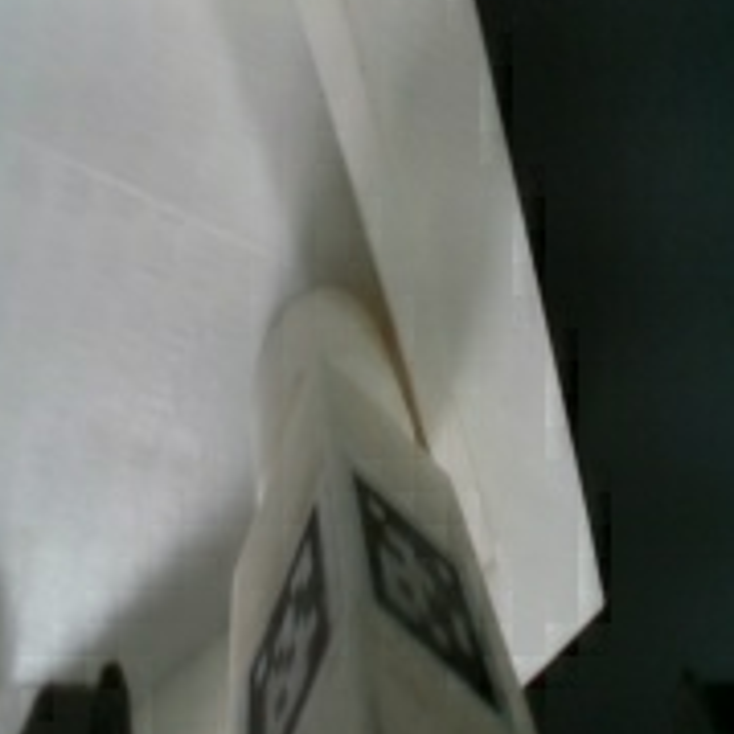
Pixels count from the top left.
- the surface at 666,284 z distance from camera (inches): 6.6
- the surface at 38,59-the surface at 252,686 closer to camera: surface at 252,686
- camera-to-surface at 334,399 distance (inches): 4.3
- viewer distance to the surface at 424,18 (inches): 4.5
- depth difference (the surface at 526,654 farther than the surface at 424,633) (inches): 2.6
